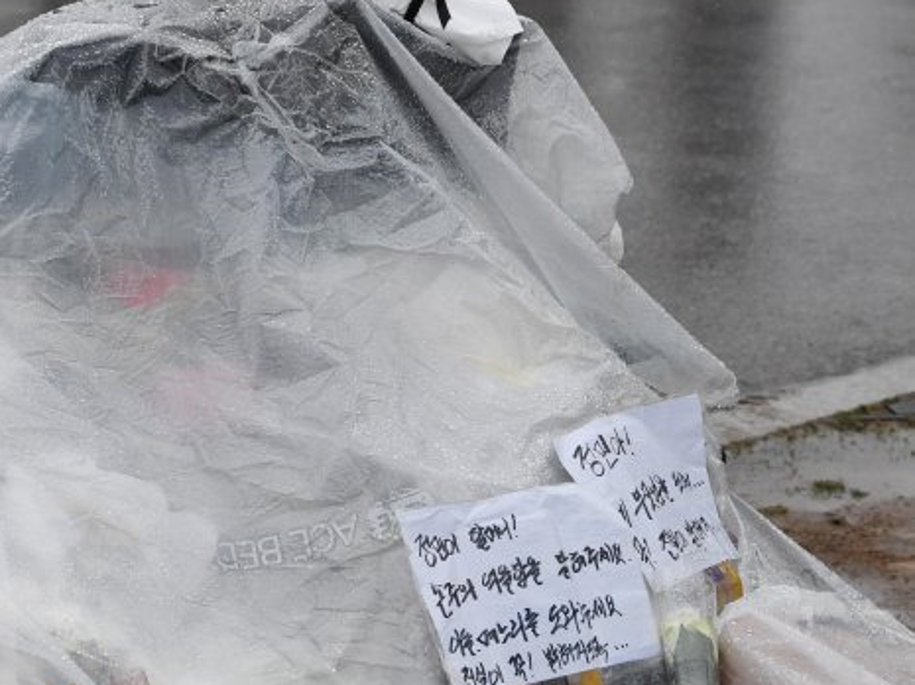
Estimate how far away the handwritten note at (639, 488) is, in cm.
366.6
